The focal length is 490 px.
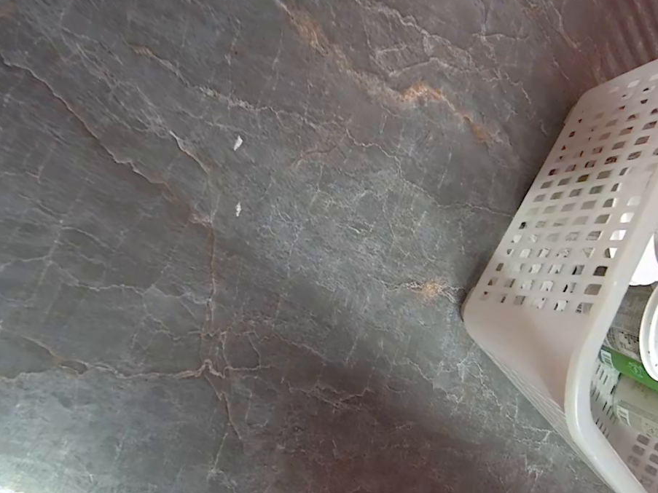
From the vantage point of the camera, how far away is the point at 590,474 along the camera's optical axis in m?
0.476

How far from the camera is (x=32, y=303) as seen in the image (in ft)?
0.618

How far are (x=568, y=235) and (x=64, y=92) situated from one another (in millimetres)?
266

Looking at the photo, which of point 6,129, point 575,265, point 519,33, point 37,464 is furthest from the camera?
point 519,33

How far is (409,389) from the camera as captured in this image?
12.60 inches

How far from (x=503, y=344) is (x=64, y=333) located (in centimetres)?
23.2

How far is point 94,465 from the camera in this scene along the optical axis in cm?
21.0

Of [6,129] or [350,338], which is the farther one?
[350,338]

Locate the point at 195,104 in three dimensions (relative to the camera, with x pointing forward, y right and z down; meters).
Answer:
(0.216, -0.060, -0.059)

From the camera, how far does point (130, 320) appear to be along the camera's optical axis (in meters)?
0.211

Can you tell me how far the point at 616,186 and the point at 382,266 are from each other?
0.135 metres

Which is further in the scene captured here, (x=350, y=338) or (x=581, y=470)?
(x=581, y=470)

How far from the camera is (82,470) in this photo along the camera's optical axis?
20.7 centimetres

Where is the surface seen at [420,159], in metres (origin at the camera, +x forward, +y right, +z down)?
(0.299, 0.053, -0.049)

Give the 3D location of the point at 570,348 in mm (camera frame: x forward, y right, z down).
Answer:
(241, 114, 46)

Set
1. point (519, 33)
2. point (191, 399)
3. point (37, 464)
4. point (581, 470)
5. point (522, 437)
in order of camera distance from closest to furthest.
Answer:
point (37, 464)
point (191, 399)
point (519, 33)
point (522, 437)
point (581, 470)

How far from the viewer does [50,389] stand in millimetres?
196

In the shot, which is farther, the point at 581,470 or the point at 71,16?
the point at 581,470

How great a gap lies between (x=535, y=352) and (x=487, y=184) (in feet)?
0.380

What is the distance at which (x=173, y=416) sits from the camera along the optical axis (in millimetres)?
229

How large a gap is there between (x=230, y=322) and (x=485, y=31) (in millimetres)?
230

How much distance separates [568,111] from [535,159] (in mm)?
48

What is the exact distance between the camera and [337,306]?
0.277m
